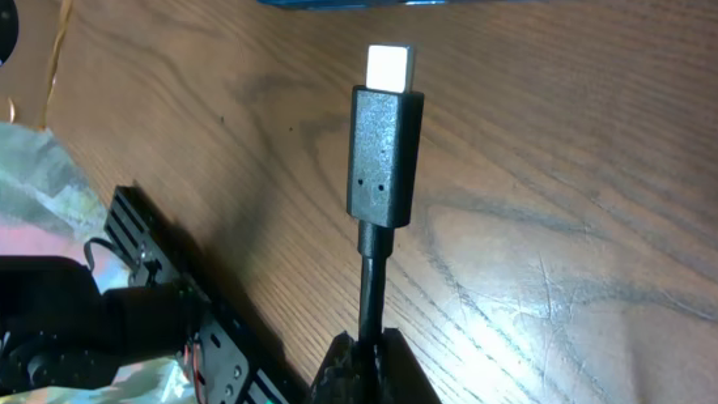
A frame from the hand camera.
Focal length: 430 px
How far into the scene is the surface at (x=52, y=123), counting from the camera? Roughly is fine. Don't use digits. -> sixty-nine centimetres
Give the 3D distance separating the surface at (x=134, y=175) and the surface at (x=60, y=382). Roughly is fine. Don't use digits. -> twenty-eight centimetres
From the camera, how far is the surface at (x=272, y=290)? Roughly is fine. Don't use digits. -> thirty-four centimetres
camera to the surface at (x=134, y=175) distance pls
Roughly is fine. Don't use digits. -> fifty centimetres
Which is the far one, the surface at (x=174, y=228) or the surface at (x=557, y=268)? -> the surface at (x=174, y=228)
How far is the surface at (x=60, y=382) from me, looking through this camera? Roughly is fine. Don't use digits. -> twenty-seven centimetres
Report the depth value at the surface at (x=93, y=71). Roughly is fine. Don't use digits. -> sixty centimetres
